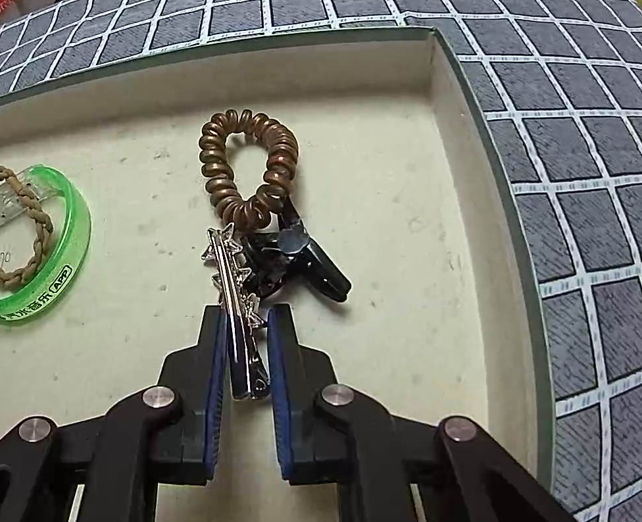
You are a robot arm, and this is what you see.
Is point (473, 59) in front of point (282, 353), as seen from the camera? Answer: no
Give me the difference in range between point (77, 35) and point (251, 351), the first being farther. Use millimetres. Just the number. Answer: 114
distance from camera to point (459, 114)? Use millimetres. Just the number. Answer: 144
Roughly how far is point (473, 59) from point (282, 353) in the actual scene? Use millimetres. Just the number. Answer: 184
